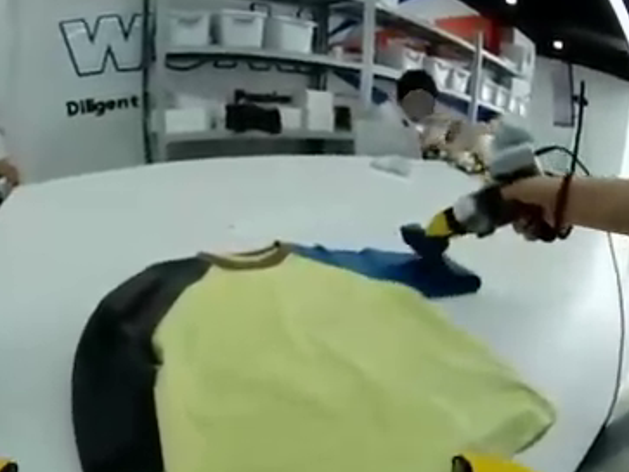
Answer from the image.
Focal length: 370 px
ok so the point at <357, 294> and the point at <387, 136>, which one is further away from the camera in this shot
point at <387, 136>
depth check: the point at <165, 321> vs the point at <434, 33>, which is farther
point at <434, 33>
Can you tell how far the point at <291, 115> is from the camera, in meters? A rough figure will do. Leave out the unit.
2.5
